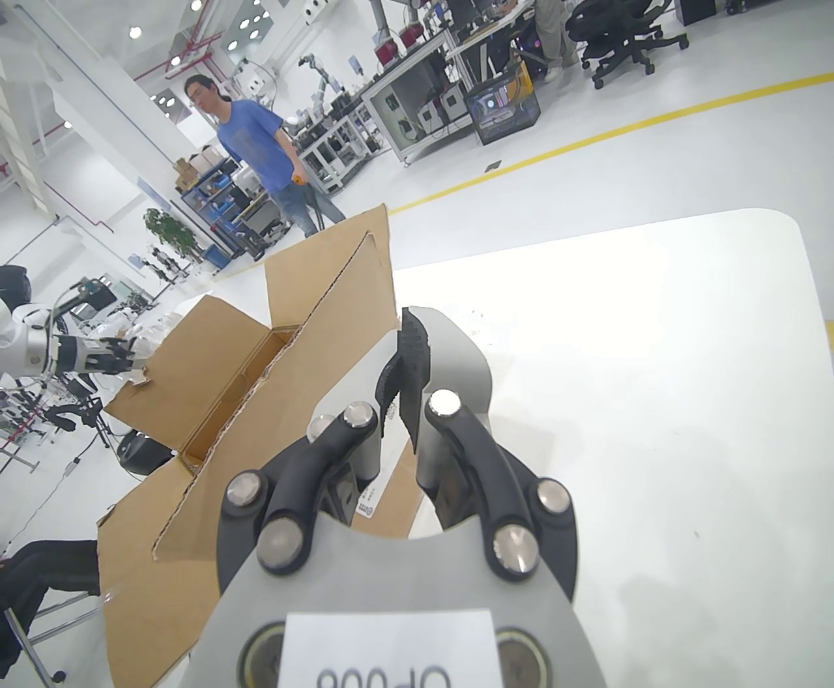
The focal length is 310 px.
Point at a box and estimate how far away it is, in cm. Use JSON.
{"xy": [230, 376], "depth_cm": 47.9}
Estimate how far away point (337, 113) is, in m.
3.97
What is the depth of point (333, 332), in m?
0.22
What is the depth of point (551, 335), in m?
0.39
